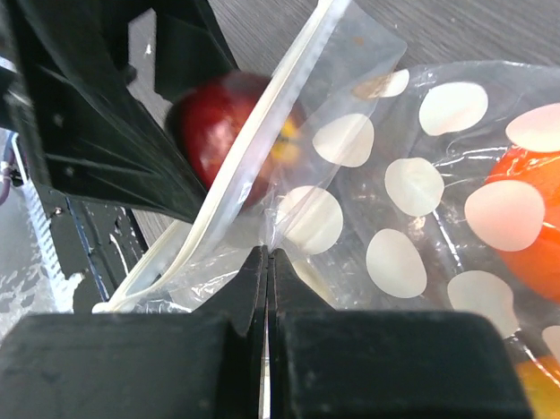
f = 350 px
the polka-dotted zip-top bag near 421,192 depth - 7.8 inches
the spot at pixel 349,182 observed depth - 8.6 inches
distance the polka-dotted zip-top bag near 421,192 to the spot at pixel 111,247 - 10.7 inches
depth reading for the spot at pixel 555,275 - 6.1 inches
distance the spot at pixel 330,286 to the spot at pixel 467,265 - 3.0 inches
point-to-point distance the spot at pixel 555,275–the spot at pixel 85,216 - 14.7 inches
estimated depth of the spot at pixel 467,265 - 7.1 inches
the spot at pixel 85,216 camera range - 13.7 inches
